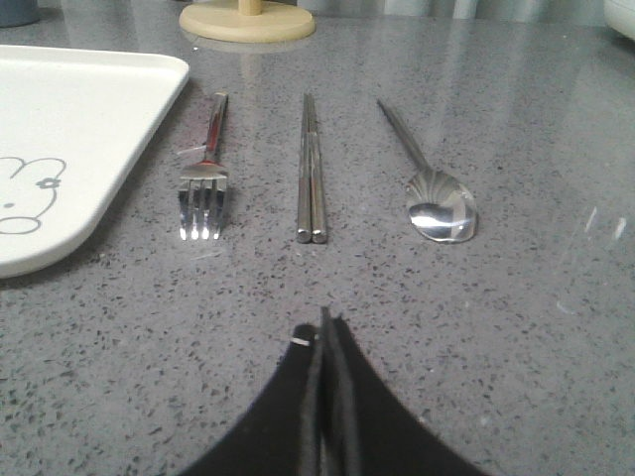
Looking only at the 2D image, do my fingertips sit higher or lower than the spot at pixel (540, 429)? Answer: Higher.
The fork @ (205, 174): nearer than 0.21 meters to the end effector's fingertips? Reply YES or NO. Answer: YES.
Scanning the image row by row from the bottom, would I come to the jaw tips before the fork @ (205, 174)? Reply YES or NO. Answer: YES.
